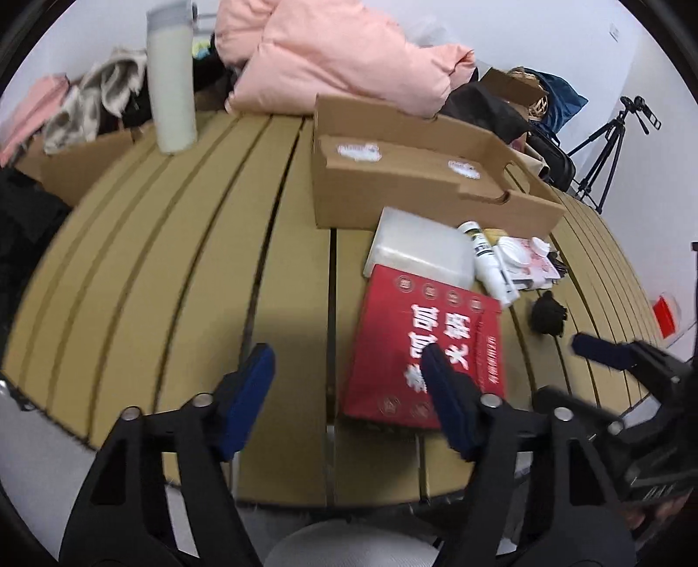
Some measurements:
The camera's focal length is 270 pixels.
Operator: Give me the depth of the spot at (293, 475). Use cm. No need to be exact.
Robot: About 13 cm.
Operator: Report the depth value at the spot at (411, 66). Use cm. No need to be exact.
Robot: About 34 cm.
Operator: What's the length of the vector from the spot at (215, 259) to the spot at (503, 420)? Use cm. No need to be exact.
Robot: About 22 cm.
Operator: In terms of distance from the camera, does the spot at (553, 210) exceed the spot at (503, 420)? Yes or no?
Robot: Yes.
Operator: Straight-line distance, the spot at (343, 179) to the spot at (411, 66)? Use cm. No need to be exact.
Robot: About 33 cm.
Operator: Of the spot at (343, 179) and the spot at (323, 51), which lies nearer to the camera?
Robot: The spot at (343, 179).
